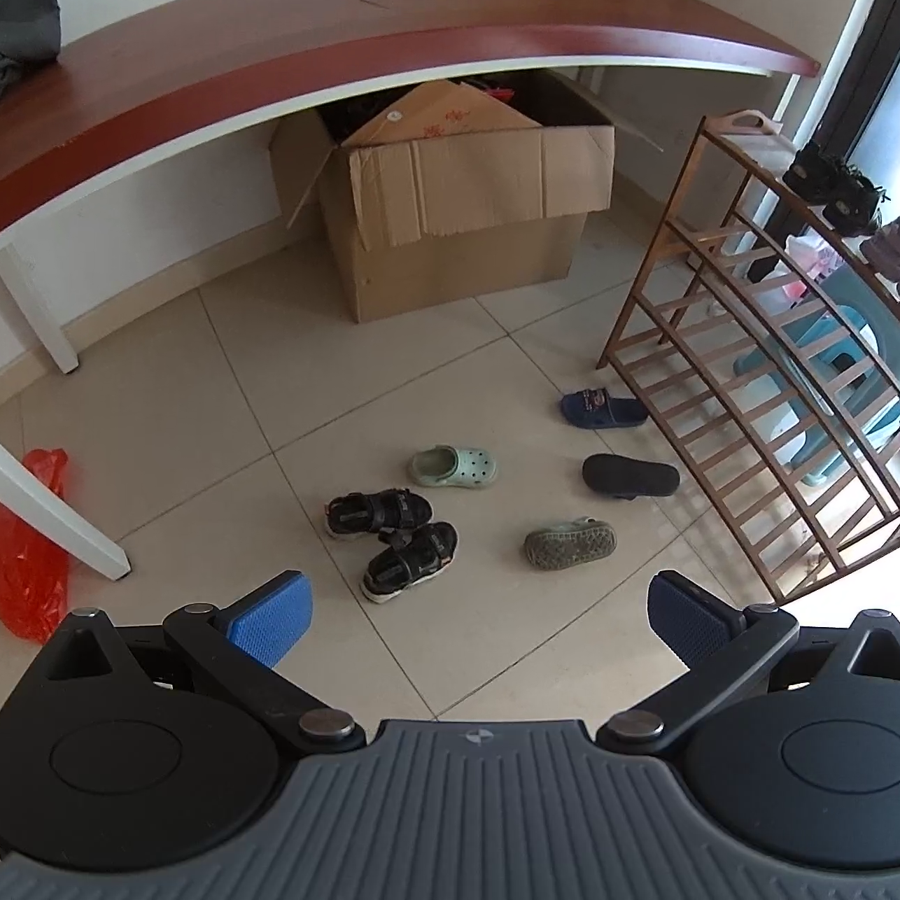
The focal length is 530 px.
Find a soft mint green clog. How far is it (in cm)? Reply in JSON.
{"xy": [454, 467], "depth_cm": 101.4}
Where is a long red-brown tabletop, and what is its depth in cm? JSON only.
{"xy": [188, 80], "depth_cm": 34.6}
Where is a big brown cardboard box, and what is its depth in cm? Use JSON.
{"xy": [463, 220], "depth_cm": 99.2}
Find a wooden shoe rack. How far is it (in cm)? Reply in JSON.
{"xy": [713, 382], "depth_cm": 95.4}
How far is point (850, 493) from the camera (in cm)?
116.5
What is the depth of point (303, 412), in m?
1.109
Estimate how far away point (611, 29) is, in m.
0.540
